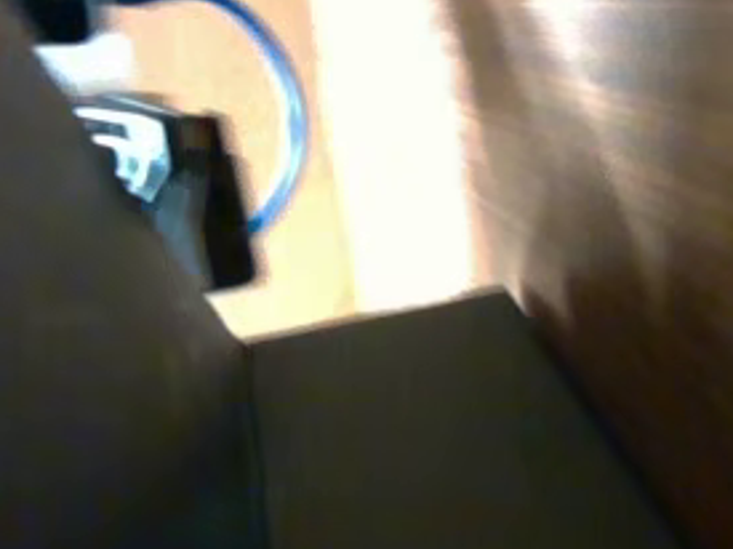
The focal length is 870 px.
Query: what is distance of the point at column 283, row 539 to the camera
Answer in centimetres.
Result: ~17.2 cm
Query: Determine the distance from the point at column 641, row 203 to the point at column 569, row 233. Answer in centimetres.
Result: ~4.4 cm
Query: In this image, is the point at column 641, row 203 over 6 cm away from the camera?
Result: yep
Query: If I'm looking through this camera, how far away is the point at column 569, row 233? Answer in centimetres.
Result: ~19.6 cm
